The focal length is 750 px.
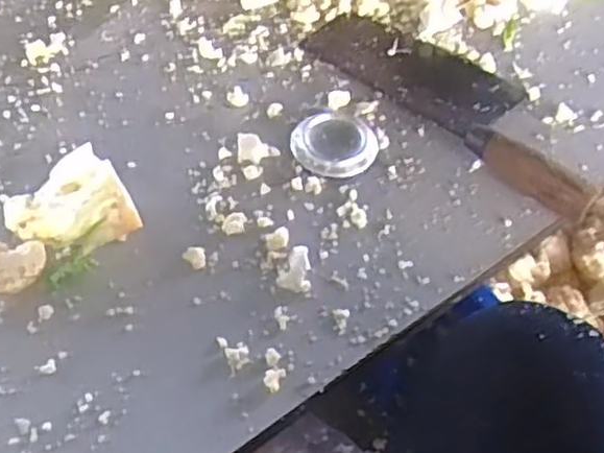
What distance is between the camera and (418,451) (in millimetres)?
383

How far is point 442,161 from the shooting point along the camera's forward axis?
0.556 meters

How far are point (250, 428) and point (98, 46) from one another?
0.344 m

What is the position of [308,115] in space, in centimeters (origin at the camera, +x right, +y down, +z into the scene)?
(0.5, -8.4, 57.1)

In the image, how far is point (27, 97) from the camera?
22.31 inches

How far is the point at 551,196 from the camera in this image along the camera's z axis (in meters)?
0.520

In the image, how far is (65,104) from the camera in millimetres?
565

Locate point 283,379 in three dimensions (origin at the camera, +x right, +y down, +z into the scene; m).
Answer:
(-0.011, 0.090, 0.443)

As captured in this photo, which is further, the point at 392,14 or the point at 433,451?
the point at 392,14

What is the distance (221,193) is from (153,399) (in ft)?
0.511

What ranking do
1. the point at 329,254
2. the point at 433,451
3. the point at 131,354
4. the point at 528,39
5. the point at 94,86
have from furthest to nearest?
the point at 528,39
the point at 94,86
the point at 329,254
the point at 131,354
the point at 433,451

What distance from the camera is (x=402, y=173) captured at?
1.791 feet

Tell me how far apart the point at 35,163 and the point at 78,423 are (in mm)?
199

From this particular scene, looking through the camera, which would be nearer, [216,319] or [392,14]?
[216,319]

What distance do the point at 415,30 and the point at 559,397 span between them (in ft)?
1.262

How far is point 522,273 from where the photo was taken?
61.8cm

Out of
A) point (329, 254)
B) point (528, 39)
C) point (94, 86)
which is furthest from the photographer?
point (528, 39)

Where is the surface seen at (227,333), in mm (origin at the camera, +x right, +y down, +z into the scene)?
(-45, 65, 459)

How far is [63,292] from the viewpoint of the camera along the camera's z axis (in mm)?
467

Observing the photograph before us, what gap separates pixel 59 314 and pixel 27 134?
158 mm

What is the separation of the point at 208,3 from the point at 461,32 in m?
0.217

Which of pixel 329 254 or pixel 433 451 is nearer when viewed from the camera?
pixel 433 451

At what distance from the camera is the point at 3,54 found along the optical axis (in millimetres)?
593
